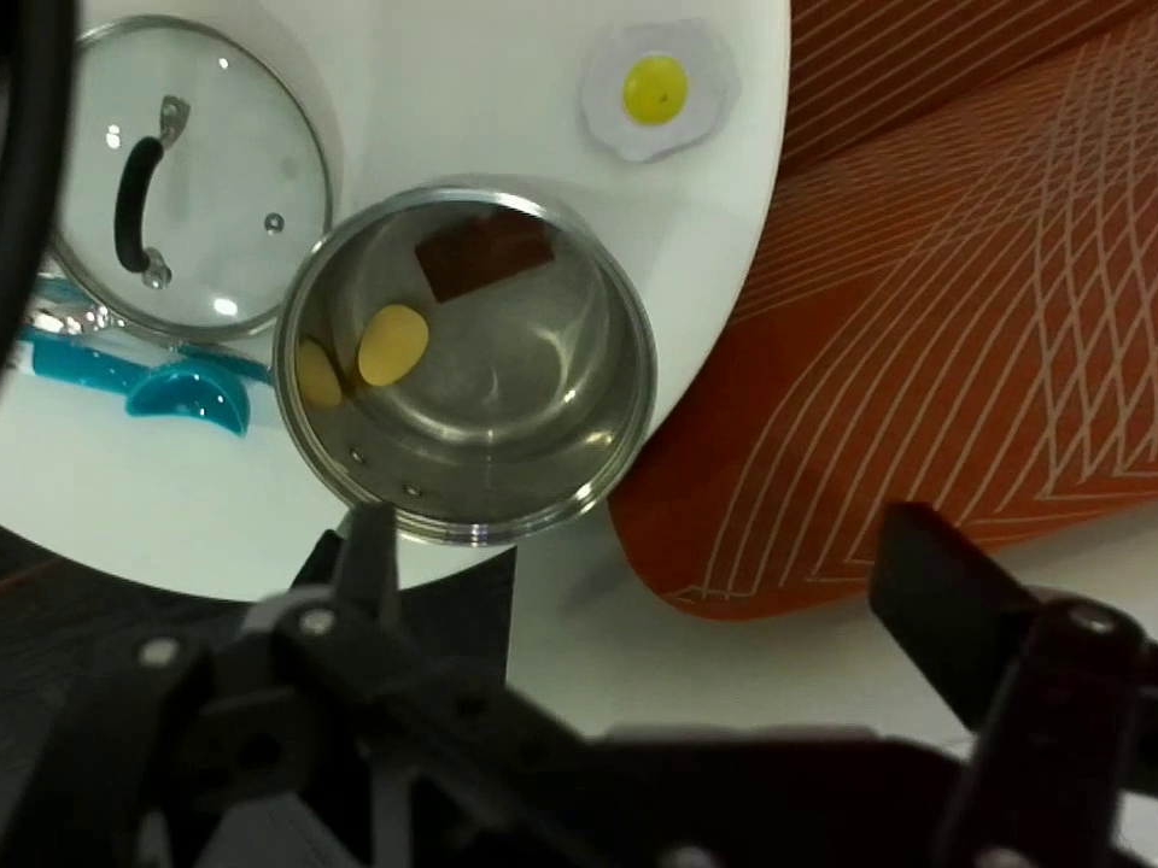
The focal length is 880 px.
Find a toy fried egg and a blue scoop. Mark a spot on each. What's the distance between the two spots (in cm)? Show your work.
Toy fried egg: pixel (656, 92), depth ≈ 43.1 cm
Blue scoop: pixel (189, 393), depth ≈ 50.8 cm
Difference across the image ≈ 28.9 cm
Depth difference = 50.8 - 43.1 = 7.7 cm
Total distance = sqrt(difference across the image^2 + depth difference^2) = sqrt(28.9^2 + 7.7^2) = 29.9 cm
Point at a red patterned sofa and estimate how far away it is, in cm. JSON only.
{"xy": [968, 327], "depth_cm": 47.4}
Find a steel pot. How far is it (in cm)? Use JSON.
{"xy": [521, 447], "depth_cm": 50.5}
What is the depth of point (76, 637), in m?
1.578
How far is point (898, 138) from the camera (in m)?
0.646
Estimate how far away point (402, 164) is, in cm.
46.4
